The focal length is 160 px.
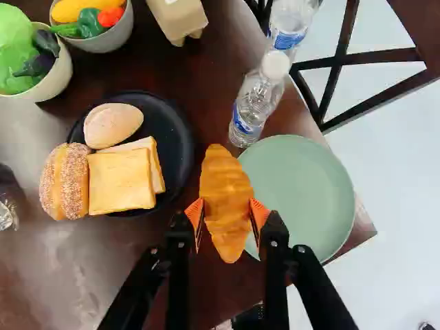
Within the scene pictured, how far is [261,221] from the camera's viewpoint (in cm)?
14.4

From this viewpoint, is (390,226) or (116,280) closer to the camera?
(116,280)

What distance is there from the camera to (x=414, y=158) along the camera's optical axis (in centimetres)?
110.7

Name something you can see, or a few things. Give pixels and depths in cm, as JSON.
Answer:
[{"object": "black plate", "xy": [175, 152], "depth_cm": 33.4}, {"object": "round pale-green plate", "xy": [303, 186], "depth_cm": 33.2}]

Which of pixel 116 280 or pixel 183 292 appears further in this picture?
pixel 116 280

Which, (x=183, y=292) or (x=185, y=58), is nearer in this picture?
(x=183, y=292)

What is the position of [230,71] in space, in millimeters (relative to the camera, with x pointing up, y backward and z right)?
(227, -365, 7)

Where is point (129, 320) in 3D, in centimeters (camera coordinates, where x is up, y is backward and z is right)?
(-7.7, -8.3, -5.1)

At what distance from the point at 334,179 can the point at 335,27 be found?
1.551m

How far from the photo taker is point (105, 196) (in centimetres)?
28.6

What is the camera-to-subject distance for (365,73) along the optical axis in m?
1.173

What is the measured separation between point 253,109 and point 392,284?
1.517 metres

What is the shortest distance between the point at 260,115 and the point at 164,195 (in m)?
0.230

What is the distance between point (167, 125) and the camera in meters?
0.339

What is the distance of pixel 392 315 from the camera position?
0.975 m

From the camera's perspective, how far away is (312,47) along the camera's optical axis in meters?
1.178

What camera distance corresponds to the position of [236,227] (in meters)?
0.165

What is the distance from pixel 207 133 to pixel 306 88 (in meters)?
0.501
